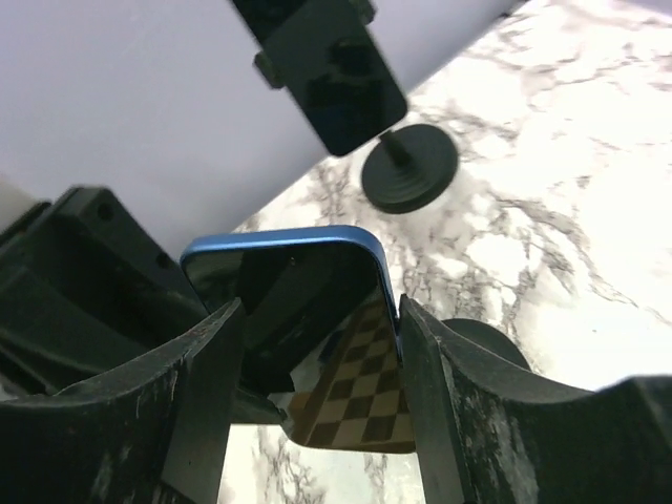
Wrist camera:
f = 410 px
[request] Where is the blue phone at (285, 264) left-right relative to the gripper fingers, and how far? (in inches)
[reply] It comes to 0.5 inches to the left.
